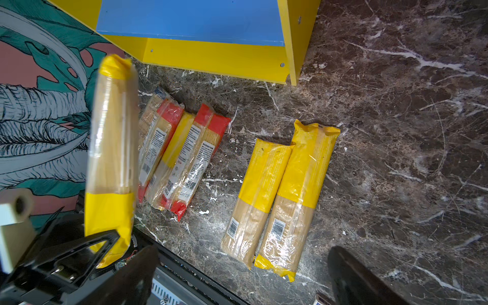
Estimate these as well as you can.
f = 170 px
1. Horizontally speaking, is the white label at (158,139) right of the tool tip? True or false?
false
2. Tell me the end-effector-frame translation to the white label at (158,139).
left by 9.0 in, down by 3.1 in, forward by 14.6 in
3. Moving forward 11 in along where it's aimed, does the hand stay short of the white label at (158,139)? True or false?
true
